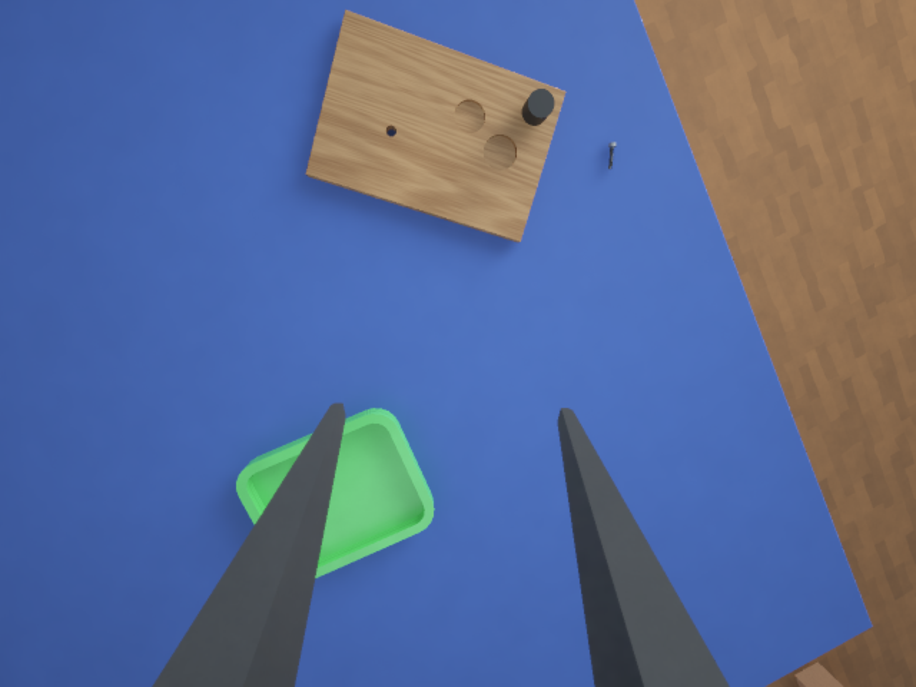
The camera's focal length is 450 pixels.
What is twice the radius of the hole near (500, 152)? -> Around 0.025 meters
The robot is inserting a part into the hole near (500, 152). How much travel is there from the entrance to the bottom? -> Around 0.004 meters
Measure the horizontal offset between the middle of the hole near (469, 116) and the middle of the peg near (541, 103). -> Around 0.048 meters
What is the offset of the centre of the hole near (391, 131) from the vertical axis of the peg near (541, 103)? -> Around 0.106 meters
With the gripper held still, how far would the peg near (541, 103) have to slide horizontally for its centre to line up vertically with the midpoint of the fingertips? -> Around 0.176 meters
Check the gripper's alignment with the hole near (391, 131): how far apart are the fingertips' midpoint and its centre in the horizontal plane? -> Around 0.142 meters
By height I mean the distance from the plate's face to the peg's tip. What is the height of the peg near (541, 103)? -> Around 0.018 meters
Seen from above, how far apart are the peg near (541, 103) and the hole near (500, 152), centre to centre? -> Around 0.038 meters
